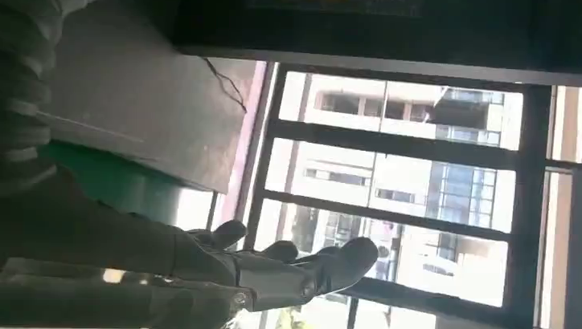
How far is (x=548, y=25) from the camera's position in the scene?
31.5cm

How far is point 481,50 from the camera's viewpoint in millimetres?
333

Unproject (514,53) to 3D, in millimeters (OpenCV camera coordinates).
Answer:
(210, -105, 324)

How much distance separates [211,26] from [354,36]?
0.167 meters

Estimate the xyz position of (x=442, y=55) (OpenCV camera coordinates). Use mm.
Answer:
(150, -108, 342)

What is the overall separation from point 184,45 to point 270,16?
113 mm

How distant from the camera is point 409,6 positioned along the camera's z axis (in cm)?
34.7

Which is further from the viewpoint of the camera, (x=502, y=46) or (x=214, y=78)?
(x=214, y=78)

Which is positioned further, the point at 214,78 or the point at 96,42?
the point at 214,78

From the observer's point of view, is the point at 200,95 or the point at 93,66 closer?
the point at 93,66

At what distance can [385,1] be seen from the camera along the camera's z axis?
0.352m

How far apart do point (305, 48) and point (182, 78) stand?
18.8 cm

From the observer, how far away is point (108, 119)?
342 mm

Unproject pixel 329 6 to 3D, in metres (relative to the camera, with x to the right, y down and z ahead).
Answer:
(0.041, -0.169, 0.366)

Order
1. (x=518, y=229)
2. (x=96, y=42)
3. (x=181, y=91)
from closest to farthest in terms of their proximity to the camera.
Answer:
(x=96, y=42), (x=181, y=91), (x=518, y=229)

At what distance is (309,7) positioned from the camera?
0.372m

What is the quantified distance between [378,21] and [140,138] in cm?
29.2

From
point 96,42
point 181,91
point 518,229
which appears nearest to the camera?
point 96,42

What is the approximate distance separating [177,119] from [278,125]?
1.802m

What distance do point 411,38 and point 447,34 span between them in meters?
0.034

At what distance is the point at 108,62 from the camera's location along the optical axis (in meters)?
0.324

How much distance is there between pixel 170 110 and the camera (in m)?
0.454

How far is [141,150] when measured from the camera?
1.336 feet
